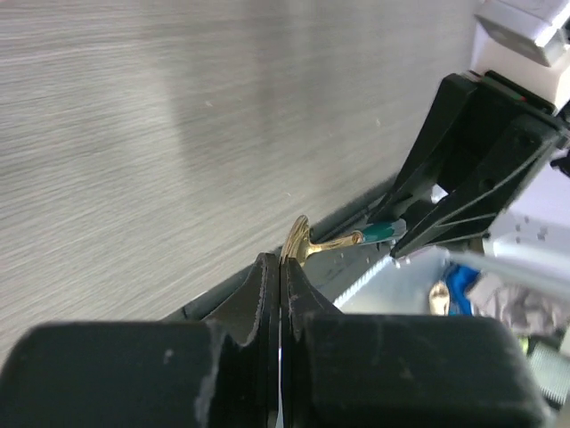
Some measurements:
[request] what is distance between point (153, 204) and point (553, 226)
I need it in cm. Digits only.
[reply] 50.9
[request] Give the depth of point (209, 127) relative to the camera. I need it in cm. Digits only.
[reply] 30.2
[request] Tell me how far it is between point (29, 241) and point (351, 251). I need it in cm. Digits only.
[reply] 41.5
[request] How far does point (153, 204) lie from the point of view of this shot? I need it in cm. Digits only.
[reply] 28.3
